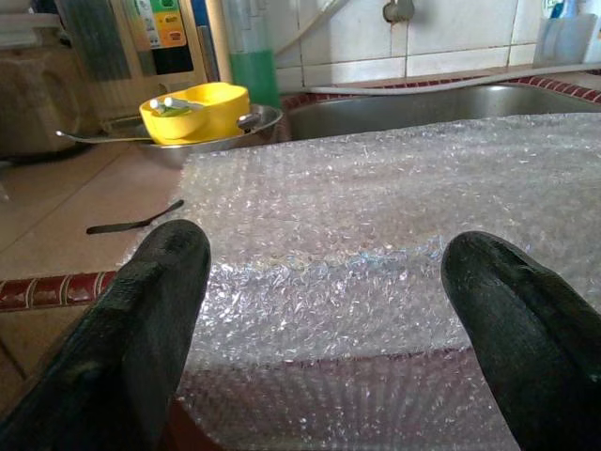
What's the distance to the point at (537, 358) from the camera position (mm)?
66 mm
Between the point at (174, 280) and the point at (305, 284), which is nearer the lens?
the point at (174, 280)
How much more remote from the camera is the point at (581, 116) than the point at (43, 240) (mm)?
49 mm
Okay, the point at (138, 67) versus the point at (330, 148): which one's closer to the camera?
the point at (330, 148)
